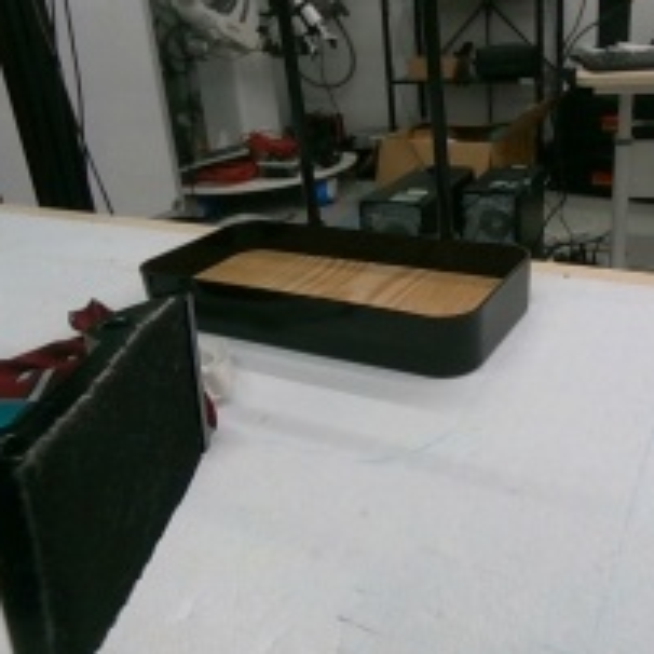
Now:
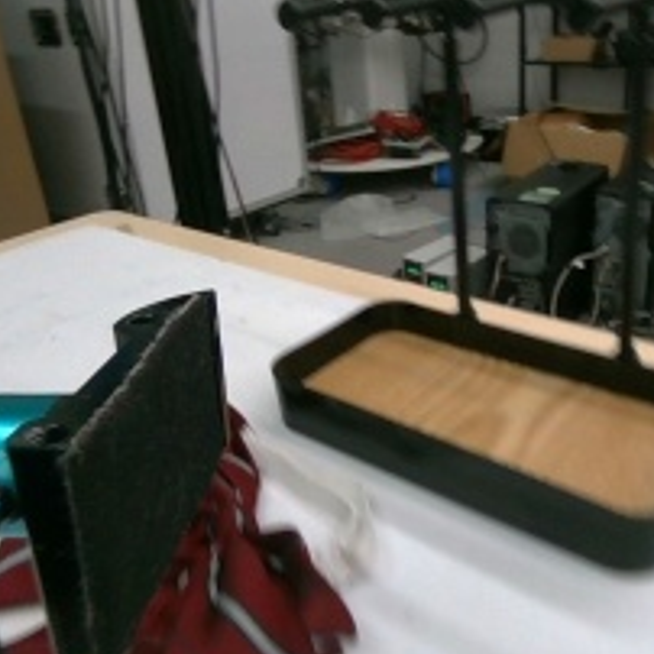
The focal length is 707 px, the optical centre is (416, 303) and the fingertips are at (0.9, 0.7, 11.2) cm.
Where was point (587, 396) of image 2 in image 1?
[419, 274]
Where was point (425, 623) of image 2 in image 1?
[278, 421]
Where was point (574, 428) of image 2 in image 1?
[406, 291]
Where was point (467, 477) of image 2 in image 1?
[320, 336]
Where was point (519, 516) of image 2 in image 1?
[362, 355]
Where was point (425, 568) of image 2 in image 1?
[280, 391]
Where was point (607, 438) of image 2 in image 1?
[431, 294]
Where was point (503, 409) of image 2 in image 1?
[348, 287]
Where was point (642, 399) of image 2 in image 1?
[464, 273]
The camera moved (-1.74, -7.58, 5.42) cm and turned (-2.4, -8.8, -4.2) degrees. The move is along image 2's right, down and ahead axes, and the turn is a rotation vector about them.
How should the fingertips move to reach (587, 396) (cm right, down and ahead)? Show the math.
Match in image 1: (419, 274)
Lens distortion: small
With the camera's turn undone = (419, 274) rotated by (2.4, 8.8, 4.2) degrees = (532, 248)
Parallax in y = 248 - 396 = -148 px
Pixels from centre = 248 - 303 = -55 px
Depth = (focal length * move down - pixels from centre * move ahead) / parallax = (707 * (-7.58) - (-55) * 5.42) / (-148) = (-5359.06 - (-298.1)) / (-148) = -5060.96 / (-148) = 34.2 cm
Right of the camera = (x - centre x) * depth / focal length = (587 - 416) * 34.2 / 707 = 8.3 cm
Down from the camera = (y - centre y) * depth / focal length = (396 - 303) * 34.2 / 707 = 4.5 cm
Offset = (right, down, depth) - fingertips = (8.3, 4.5, 34.2) - (0.9, 0.7, 11.2) = (7.4, 3.8, 23.0) cm
Between the fingers? no
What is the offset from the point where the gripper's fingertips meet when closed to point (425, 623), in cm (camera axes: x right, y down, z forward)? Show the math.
Match in image 1: (278, 421)
Lens distortion: small
With the camera's turn undone = (278, 421) rotated by (2.4, 8.8, 4.2) degrees = (382, 383)
Parallax in y = 383 - 623 = -240 px
Pixels from centre = 383 - 303 = 80 px
Depth = (focal length * move down - pixels from centre * move ahead) / parallax = (707 * (-7.58) - 80 * 5.42) / (-240) = (-5359.06 - 433.6) / (-240) = -5792.66 / (-240) = 24.1 cm
Right of the camera = (x - centre x) * depth / focal length = (425 - 416) * 24.1 / 707 = 0.3 cm
Down from the camera = (y - centre y) * depth / focal length = (623 - 303) * 24.1 / 707 = 10.9 cm
Offset = (right, down, depth) - fingertips = (0.3, 10.9, 24.1) - (0.9, 0.7, 11.2) = (-0.6, 10.2, 12.9) cm
Between the fingers? no
